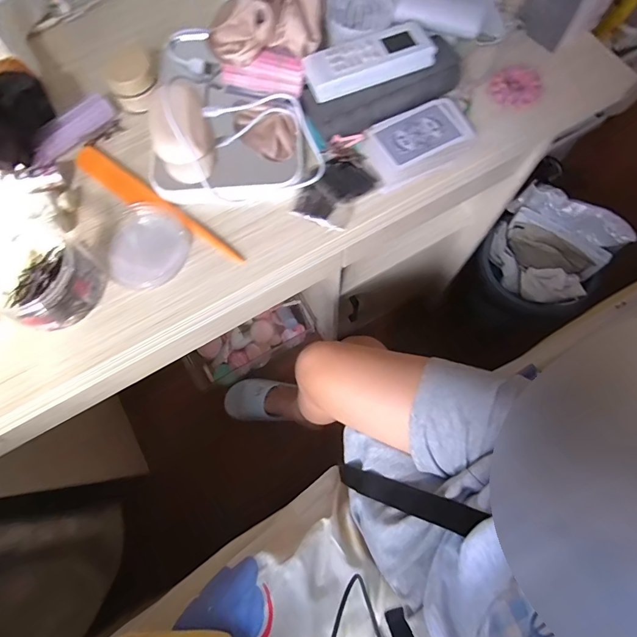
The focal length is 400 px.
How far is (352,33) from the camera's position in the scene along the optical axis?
1.339 ft

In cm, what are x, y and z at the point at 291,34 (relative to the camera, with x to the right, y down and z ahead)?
(-2.5, -26.8, 37.5)

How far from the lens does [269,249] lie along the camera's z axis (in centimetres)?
39.4

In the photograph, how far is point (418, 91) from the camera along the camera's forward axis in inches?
15.97

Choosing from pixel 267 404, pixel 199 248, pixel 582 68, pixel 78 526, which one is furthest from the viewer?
pixel 267 404

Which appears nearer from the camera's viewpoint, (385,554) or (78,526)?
(385,554)

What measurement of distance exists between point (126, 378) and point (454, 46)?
0.539 meters

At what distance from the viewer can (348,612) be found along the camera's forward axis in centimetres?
51.7

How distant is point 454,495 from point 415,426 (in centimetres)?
8.5

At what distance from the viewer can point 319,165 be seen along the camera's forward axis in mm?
398

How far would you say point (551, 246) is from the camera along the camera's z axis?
85.0cm

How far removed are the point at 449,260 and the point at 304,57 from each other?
0.576 metres

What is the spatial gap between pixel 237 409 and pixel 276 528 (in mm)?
392

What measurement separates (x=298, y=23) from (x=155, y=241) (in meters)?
0.242

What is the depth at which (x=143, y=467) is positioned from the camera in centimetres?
98.4

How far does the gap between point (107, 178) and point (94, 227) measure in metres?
0.058

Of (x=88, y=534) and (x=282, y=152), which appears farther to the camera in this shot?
(x=88, y=534)

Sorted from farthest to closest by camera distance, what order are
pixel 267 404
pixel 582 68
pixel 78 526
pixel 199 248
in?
1. pixel 267 404
2. pixel 78 526
3. pixel 582 68
4. pixel 199 248

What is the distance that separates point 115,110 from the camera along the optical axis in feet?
1.421

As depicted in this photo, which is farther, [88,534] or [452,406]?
[88,534]

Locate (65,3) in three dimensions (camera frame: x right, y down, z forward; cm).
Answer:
(-30.8, -38.4, 48.5)

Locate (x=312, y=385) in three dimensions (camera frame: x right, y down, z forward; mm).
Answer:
(-9, 92, 540)

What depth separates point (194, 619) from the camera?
0.507m
